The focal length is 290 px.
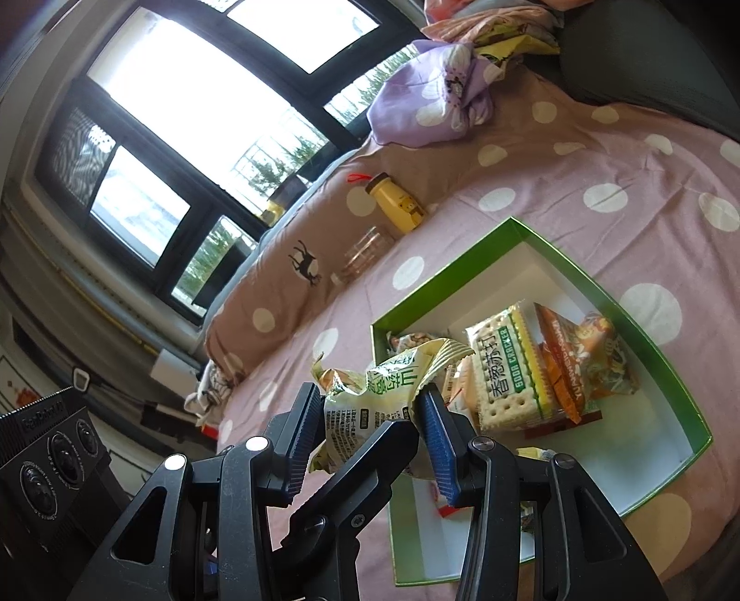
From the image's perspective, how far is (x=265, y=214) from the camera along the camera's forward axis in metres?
1.273

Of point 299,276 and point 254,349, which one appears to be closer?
point 299,276

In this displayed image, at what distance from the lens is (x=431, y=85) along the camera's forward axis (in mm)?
445

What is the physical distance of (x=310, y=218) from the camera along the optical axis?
63.9cm

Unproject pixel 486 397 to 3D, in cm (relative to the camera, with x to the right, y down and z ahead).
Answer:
(9.0, 6.1, 19.7)

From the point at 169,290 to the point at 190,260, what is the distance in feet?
0.751

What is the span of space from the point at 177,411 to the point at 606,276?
68.62 inches

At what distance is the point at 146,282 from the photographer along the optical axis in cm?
121.5

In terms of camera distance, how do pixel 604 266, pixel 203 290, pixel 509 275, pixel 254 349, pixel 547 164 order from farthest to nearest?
1. pixel 203 290
2. pixel 254 349
3. pixel 547 164
4. pixel 509 275
5. pixel 604 266

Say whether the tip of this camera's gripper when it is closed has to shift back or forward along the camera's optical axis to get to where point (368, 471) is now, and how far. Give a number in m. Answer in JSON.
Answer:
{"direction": "back", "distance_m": 0.046}

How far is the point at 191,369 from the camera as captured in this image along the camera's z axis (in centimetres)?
118.5

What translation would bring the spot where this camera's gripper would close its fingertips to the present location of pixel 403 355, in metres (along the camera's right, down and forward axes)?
(0.015, -0.019, -0.005)

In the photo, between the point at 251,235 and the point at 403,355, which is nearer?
the point at 403,355

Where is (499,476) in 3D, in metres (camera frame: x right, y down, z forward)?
(0.035, 0.043, 0.062)

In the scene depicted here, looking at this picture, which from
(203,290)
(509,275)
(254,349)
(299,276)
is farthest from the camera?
(203,290)

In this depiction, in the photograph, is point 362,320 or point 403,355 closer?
point 403,355

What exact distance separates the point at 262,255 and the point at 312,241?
155mm

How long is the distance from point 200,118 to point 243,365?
1.174 metres

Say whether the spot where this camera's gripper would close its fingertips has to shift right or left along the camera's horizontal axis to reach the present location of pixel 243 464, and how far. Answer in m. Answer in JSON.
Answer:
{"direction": "left", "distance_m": 0.036}

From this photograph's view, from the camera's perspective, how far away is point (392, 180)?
56.4 centimetres

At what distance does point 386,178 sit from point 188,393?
4.140 feet

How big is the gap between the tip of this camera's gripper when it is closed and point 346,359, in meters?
0.334

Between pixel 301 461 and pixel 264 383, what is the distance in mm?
612

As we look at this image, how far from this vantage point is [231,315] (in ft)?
2.445

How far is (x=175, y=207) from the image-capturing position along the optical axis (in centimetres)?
112.6

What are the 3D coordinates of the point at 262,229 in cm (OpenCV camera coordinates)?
(-49.8, -40.8, 124.3)

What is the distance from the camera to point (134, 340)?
1.124m
